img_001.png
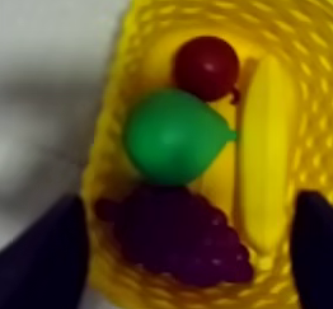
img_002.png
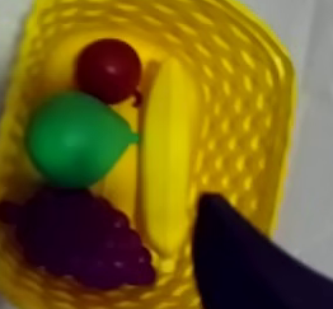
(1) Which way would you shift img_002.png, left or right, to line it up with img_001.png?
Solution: right
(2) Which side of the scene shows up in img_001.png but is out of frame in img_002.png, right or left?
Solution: left
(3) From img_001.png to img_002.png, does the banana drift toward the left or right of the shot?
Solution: left
